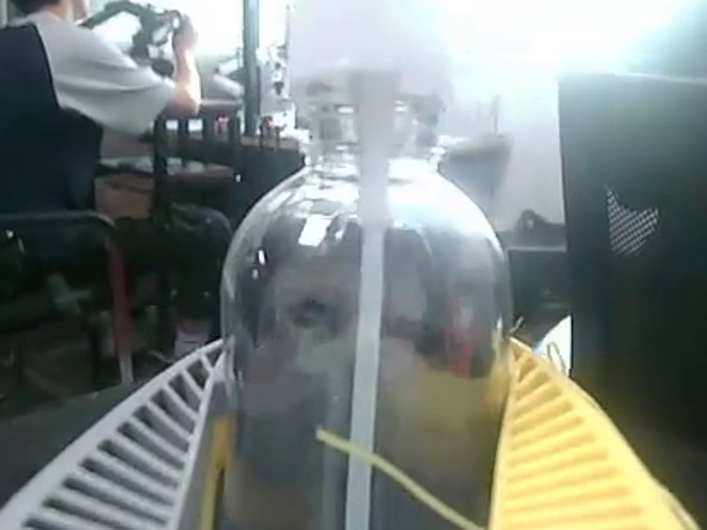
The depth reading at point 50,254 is 167.2 centimetres.
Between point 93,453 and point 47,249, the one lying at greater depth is point 47,249.
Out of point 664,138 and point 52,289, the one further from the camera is point 52,289.
